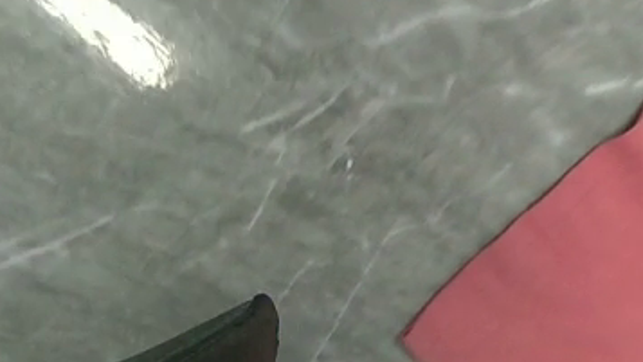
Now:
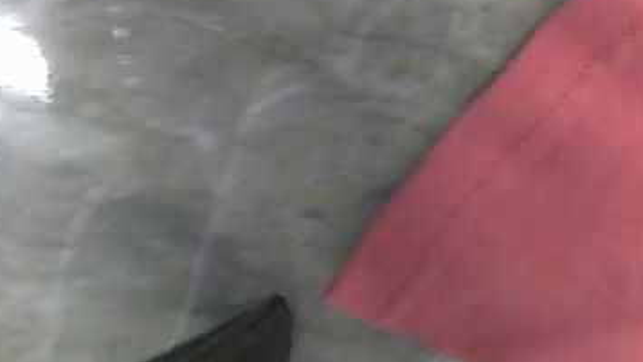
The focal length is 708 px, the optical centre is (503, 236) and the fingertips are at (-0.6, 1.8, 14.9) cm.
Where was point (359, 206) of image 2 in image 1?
[424, 292]
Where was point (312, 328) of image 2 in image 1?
[385, 360]
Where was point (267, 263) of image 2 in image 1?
[374, 316]
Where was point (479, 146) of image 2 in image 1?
[485, 270]
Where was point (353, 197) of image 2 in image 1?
[423, 287]
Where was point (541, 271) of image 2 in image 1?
[502, 347]
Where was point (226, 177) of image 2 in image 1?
[369, 265]
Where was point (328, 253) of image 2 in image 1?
[404, 315]
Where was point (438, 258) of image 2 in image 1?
[455, 329]
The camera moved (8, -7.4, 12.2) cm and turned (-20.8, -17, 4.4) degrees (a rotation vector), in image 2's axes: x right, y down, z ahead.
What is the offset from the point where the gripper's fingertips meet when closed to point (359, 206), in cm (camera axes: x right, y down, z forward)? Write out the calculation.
In image 1: (424, 292)
Lens distortion: small
Corrected for the turn = (424, 292) rotated by (20.8, 17, -4.4) degrees = (634, 24)
Parallax in x = 634 − 359 = 275 px
Pixels from centre = 634 − 503 = 131 px
Depth = (focal length × move right − pixels from centre × move ahead) ÷ parallax = (708 × 8 − 131 × 12.2) ÷ 275 = (5664 − 1598.2) ÷ 275 = 4065.8 ÷ 275 = 14.8 cm
Right of the camera = (x − centre x) × depth ÷ focal length = (359 − 503) × 14.8 ÷ 708 = -3.0 cm
Down from the camera = (y − centre y) × depth ÷ focal length = (206 − 236) × 14.8 ÷ 708 = -0.6 cm
Offset = (right, down, depth) − fingertips = (-3.0, -0.6, 14.8) − (-0.6, 1.8, 14.9) = (-2.4, -2.4, -0.1) cm
Between the fingers? no
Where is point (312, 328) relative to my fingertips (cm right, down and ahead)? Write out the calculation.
In image 1: (385, 360)
Lens distortion: small
Corrected for the turn = (385, 360) rotated by (20.8, 17, -4.4) degrees = (599, 99)
Parallax in x = 599 − 312 = 287 px
Pixels from centre = 599 − 503 = 96 px
Depth = (focal length × move right − pixels from centre × move ahead) ÷ parallax = (708 × 8 − 96 × 12.2) ÷ 287 = (5664 − 1171.2) ÷ 287 = 4492.8 ÷ 287 = 15.7 cm
Right of the camera = (x − centre x) × depth ÷ focal length = (312 − 503) × 15.7 ÷ 708 = -4.2 cm
Down from the camera = (y − centre y) × depth ÷ focal length = (328 − 236) × 15.7 ÷ 708 = 2.0 cm
Offset = (right, down, depth) − fingertips = (-4.2, 2.0, 15.7) − (-0.6, 1.8, 14.9) = (-3.6, 0.2, 0.8) cm
Between the fingers? maybe
